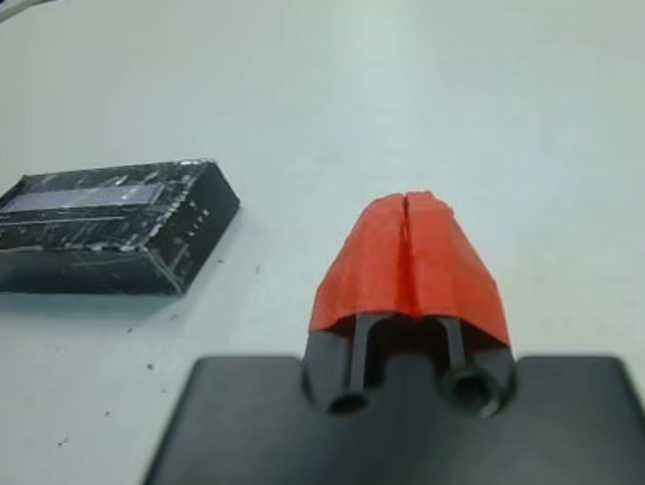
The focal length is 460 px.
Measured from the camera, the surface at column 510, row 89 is 22.2 centimetres away.
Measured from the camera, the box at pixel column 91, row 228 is 19.5 centimetres away.
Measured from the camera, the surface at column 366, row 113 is 25.0 centimetres away.
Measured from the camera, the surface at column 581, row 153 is 16.8 centimetres away.
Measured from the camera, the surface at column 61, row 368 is 17.6 centimetres away.
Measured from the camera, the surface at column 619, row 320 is 11.4 centimetres away.
